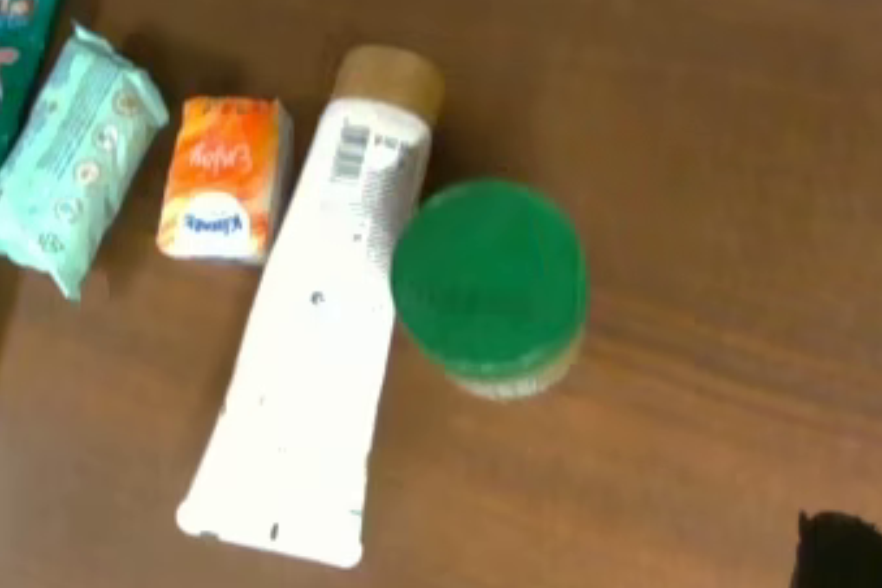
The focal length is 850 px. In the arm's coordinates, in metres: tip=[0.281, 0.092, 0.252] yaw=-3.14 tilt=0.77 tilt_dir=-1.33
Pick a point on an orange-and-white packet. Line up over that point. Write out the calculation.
Orange-and-white packet: at (225, 186)
Spot straight below the gripper: (506, 532)
Offset right in the picture ≈ -0.117 m
Offset up in the picture ≈ 0.148 m
Picture right, in the arm's axes = (cos(yaw), sin(yaw)) = (cos(-3.14), sin(-3.14)) = (-1.000, -0.002)
Picture up, in the arm's axes = (-sin(yaw), cos(yaw)) = (0.002, -1.000)
Move = offset right · picture right + offset up · picture up = -0.117 · (-1.000, -0.002) + 0.148 · (0.002, -1.000) = (0.117, -0.148) m
Target = tip + move = (0.281, 0.092) + (0.117, -0.148) = (0.398, -0.056) m
Length of the move = √(0.117² + (-0.148)²) = 0.189 m
Already lined up (within 0.02 m)? 0.189 ≥ 0.02, so no
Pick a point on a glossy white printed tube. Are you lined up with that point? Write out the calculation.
Glossy white printed tube: at (277, 493)
Spot straight below the gripper: (506, 532)
Offset right in the picture ≈ -0.090 m
Offset up in the picture ≈ 0.015 m
Picture right, in the arm's axes = (cos(yaw), sin(yaw)) = (cos(-3.14), sin(-3.14)) = (-1.000, -0.002)
Picture up, in the arm's axes = (-sin(yaw), cos(yaw)) = (0.002, -1.000)
Move = offset right · picture right + offset up · picture up = -0.090 · (-1.000, -0.002) + 0.015 · (0.002, -1.000) = (0.090, -0.015) m
Target = tip + move = (0.281, 0.092) + (0.090, -0.015) = (0.371, 0.077) m
Length of the move = √(0.090² + (-0.015)²) = 0.091 m
Lined up (within 0.02 m)? 0.091 ≥ 0.02, so no
